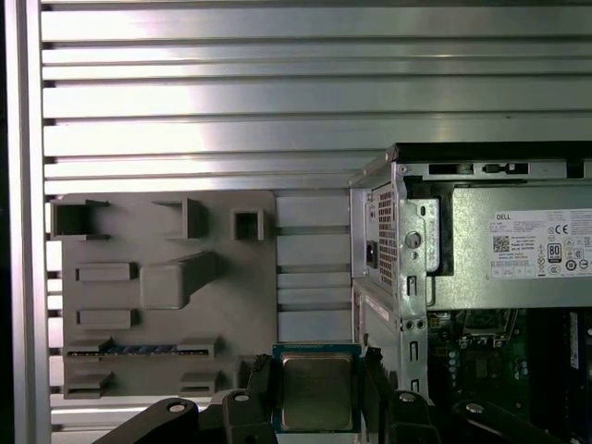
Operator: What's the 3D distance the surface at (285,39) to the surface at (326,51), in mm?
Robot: 46 mm
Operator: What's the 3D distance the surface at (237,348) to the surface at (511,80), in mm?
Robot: 405 mm
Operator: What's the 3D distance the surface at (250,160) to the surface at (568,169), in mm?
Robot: 270 mm
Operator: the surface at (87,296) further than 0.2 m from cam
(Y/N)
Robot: Y
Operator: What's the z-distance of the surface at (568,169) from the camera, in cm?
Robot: 21.9 cm
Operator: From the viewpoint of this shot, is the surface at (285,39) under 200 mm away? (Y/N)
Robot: N
